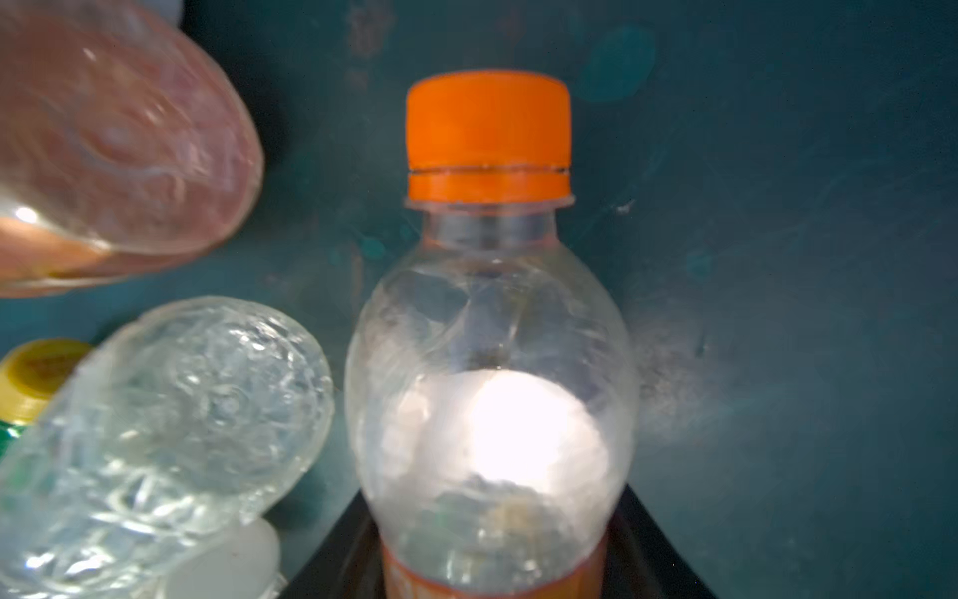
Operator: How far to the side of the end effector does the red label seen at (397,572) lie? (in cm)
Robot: Approximately 1.5 cm to the left.
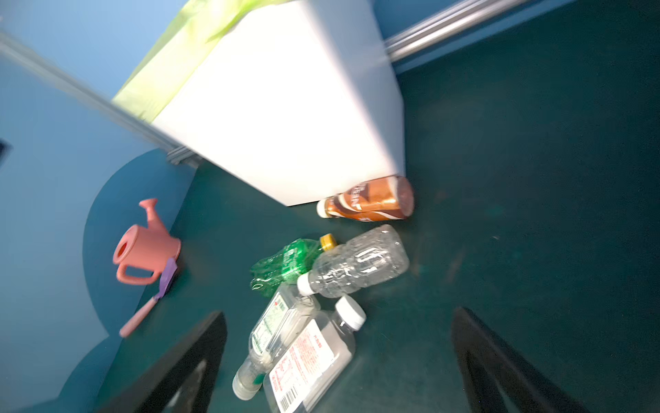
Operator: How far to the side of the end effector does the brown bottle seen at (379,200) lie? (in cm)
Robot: Approximately 7.0 cm to the right.
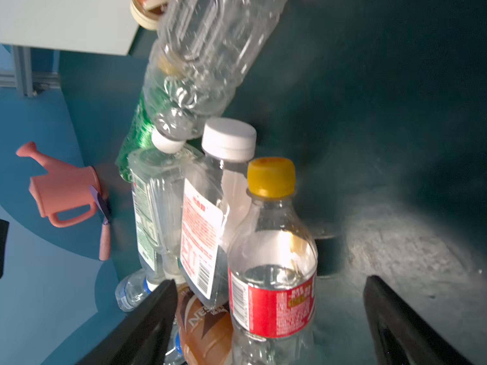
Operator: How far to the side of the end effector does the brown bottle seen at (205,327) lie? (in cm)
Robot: Approximately 5.9 cm to the left.
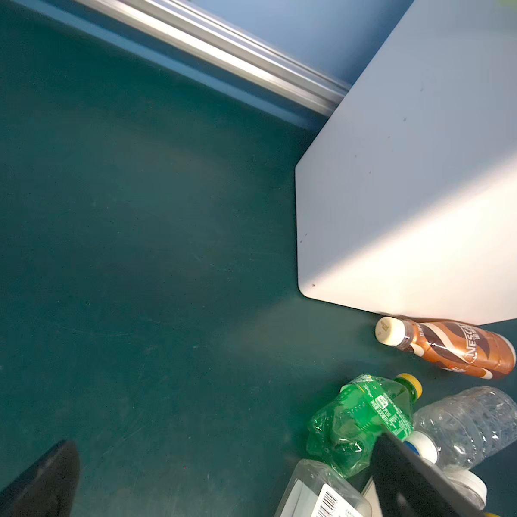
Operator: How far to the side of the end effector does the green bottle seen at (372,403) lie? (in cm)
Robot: Approximately 15.4 cm to the right.
